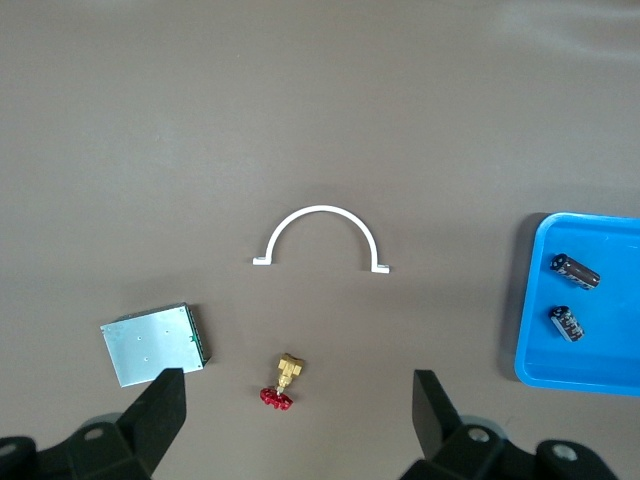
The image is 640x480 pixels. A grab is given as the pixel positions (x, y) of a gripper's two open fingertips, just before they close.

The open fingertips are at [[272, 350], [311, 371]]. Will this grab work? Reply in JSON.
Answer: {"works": true}

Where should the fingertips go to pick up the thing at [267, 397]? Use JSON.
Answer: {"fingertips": [[272, 372], [296, 382]]}

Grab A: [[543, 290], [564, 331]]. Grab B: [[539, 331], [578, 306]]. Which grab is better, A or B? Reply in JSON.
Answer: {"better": "B", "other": "finger_hits_object"}

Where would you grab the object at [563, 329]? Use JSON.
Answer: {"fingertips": [[547, 330], [575, 313]]}

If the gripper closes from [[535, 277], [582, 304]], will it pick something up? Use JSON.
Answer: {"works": false, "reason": "misses"}

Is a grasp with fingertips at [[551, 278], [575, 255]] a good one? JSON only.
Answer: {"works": true}

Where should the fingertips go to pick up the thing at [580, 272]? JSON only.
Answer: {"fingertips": [[560, 283], [579, 257]]}

